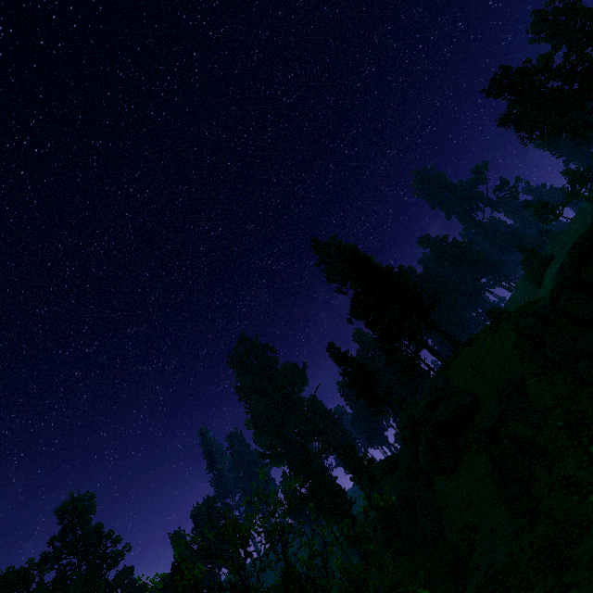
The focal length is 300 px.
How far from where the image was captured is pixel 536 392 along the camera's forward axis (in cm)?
1608

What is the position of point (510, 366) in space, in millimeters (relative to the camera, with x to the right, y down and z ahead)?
(13022, 4247, 18000)

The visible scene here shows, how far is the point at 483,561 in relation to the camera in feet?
51.7

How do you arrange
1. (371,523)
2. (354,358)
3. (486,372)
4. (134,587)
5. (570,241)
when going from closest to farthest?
(371,523)
(486,372)
(354,358)
(570,241)
(134,587)

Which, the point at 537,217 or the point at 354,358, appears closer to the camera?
the point at 354,358

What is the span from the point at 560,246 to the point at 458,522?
5945 centimetres

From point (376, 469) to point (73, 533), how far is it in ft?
260

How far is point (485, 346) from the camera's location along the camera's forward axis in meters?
20.6

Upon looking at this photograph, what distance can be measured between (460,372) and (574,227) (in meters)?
57.1

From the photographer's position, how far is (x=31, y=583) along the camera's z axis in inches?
2285

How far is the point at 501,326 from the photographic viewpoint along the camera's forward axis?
20.5 m

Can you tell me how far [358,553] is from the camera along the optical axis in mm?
66125

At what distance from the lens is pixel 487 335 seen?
21266 mm

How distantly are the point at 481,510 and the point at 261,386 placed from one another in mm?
66256

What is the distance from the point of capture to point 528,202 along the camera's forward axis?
6894cm

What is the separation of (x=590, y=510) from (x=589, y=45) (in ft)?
293

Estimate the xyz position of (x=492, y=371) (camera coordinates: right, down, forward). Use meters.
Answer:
(12.52, 4.76, 18.94)

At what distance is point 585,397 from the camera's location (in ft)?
45.6

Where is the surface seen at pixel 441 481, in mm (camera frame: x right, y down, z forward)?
(11310, 14417, 23125)

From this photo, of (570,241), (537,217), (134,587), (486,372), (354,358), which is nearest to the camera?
(486,372)

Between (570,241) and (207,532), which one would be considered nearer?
(207,532)

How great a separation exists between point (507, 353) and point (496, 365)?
1.00m
